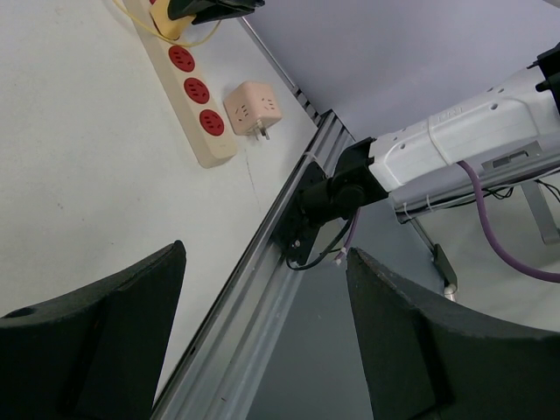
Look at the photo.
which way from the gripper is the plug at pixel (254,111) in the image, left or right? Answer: left
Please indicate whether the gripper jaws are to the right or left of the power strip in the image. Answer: right
